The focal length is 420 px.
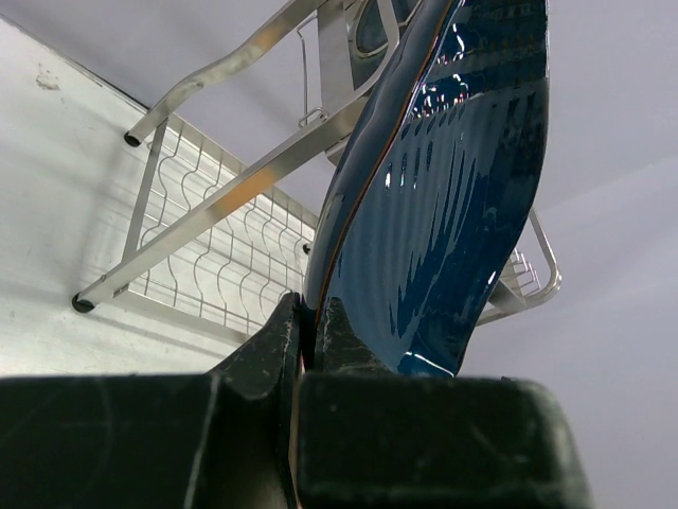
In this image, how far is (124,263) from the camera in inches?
15.65

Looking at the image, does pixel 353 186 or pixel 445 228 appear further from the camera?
pixel 445 228

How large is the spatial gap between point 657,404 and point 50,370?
917mm

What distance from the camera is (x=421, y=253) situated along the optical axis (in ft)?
0.53

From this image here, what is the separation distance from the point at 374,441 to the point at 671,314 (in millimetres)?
955

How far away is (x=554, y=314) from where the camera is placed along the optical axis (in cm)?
87.3

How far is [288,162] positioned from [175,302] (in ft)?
1.07

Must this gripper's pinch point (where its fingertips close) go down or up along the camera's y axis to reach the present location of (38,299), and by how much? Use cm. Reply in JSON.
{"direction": "down", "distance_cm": 2.5}

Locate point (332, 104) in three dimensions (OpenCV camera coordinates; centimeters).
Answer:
(0.1, -10.6, 28.7)

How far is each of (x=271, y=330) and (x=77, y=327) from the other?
16.68 inches

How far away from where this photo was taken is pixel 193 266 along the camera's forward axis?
1.951 feet

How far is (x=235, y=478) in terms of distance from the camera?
5.4cm

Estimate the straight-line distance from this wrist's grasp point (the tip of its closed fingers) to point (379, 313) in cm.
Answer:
2.4

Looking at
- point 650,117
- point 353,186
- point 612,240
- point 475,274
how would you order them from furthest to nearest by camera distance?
point 612,240 → point 650,117 → point 475,274 → point 353,186

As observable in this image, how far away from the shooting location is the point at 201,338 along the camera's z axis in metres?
0.56

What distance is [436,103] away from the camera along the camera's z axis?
0.445ft

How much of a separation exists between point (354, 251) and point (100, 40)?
625 millimetres

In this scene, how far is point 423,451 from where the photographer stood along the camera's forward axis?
31 mm

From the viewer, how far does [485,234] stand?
0.587 feet

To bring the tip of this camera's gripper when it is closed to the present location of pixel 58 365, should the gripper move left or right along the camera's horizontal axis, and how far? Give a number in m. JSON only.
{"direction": "left", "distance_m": 0.267}

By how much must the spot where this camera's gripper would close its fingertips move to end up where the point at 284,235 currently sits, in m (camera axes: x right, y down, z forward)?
(-0.084, -0.060, 0.655)

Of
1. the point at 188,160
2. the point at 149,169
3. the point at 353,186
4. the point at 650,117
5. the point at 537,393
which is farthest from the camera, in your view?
the point at 650,117

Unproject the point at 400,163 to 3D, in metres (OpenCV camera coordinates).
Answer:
(0.023, -0.031, 0.136)

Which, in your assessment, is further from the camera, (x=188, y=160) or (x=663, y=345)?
(x=663, y=345)

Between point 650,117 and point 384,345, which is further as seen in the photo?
point 650,117

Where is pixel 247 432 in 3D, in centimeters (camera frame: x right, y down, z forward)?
(-1.0, 2.1, 5.0)

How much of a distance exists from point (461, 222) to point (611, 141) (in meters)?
0.82
